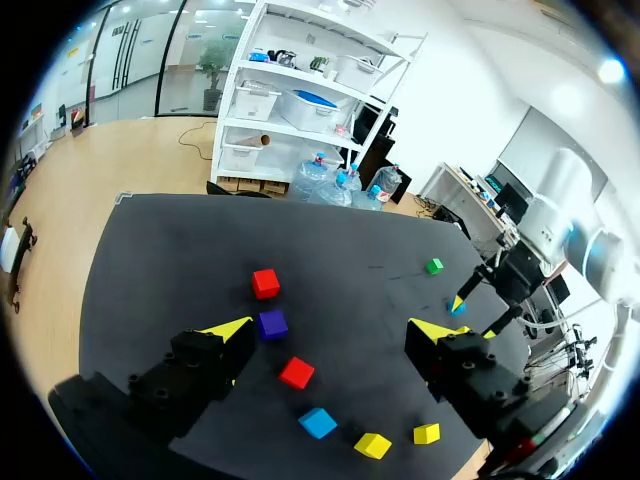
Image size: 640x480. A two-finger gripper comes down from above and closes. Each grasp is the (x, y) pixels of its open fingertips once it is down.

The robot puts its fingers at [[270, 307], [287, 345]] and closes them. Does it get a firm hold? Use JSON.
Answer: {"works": true}

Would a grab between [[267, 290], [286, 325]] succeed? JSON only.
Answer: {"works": false, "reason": "finger_hits_object"}

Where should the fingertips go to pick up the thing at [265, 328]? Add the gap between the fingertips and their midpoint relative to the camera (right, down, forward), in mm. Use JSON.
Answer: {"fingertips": [[251, 331], [288, 324]], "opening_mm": 53, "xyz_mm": [-78, 111, 254]}

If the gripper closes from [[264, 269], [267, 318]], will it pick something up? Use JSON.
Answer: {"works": false, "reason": "blocked"}

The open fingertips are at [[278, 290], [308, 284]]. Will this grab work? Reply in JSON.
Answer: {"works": false, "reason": "finger_hits_object"}

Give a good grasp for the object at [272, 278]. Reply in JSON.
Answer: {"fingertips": [[239, 297], [290, 287]]}

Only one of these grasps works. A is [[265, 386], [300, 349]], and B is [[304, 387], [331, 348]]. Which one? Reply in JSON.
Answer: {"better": "A", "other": "finger_hits_object"}

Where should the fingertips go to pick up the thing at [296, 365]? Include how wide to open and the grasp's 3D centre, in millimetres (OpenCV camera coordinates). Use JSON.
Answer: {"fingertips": [[275, 362], [310, 385]], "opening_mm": 53, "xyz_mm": [-45, 162, 223]}

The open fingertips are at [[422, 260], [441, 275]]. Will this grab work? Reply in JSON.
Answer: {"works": true}

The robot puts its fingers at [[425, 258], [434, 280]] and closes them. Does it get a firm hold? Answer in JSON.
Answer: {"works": true}

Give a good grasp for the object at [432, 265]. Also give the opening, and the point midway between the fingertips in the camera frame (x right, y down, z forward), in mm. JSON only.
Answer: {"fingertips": [[427, 259], [435, 279]], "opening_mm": 64, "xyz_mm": [264, 64, 499]}

